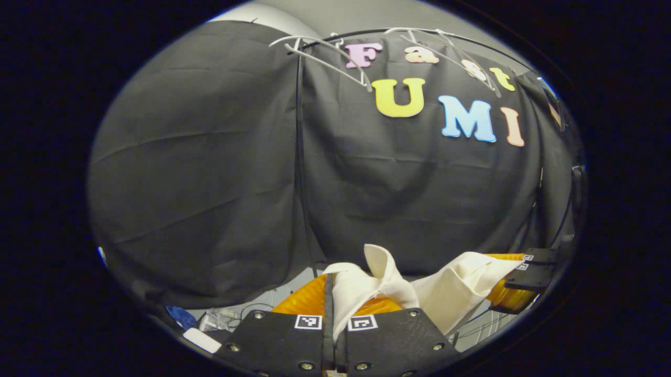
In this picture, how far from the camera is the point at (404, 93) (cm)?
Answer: The point at (404, 93) has a depth from the camera of 71.2 centimetres.
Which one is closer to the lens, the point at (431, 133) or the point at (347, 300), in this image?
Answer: Depth-wise, of the point at (431, 133) and the point at (347, 300), the nearer is the point at (347, 300).
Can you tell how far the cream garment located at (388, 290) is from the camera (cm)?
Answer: The range from the camera to the cream garment located at (388, 290) is 8.9 centimetres.
